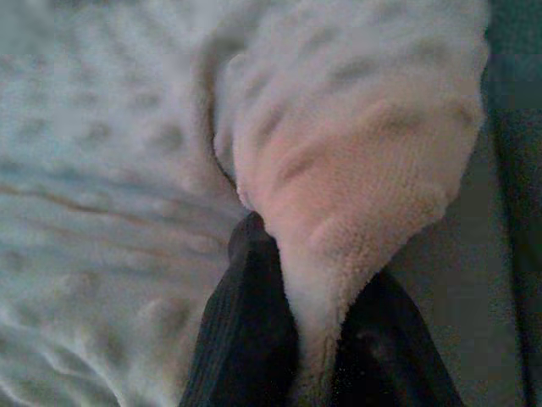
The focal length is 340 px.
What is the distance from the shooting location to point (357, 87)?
67 mm

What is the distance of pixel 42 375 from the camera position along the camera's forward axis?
0.086 metres

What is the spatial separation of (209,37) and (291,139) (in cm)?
6.0

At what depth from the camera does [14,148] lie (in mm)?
110

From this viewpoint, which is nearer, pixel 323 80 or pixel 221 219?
pixel 323 80

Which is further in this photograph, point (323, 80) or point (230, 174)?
point (230, 174)

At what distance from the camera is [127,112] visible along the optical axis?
0.355ft

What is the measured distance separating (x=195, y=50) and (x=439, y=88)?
7.5 centimetres

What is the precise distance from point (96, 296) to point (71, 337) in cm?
1.0

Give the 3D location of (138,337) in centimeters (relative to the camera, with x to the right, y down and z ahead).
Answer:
(-3.1, 3.1, 7.8)

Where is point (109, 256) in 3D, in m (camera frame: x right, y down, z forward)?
(-0.044, 0.015, 0.093)

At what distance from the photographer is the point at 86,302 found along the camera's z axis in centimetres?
8.4

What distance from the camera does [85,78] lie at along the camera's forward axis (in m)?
0.119

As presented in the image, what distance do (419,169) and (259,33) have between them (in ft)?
0.221

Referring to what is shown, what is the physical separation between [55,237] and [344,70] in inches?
3.53

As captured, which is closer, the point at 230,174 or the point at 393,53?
the point at 393,53

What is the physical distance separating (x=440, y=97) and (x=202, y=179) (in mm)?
64

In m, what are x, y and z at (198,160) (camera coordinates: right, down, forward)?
(-0.021, -0.011, 0.099)

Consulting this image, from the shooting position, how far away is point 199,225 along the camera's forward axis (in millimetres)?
99

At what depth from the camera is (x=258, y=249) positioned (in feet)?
0.215

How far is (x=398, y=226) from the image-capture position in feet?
0.190
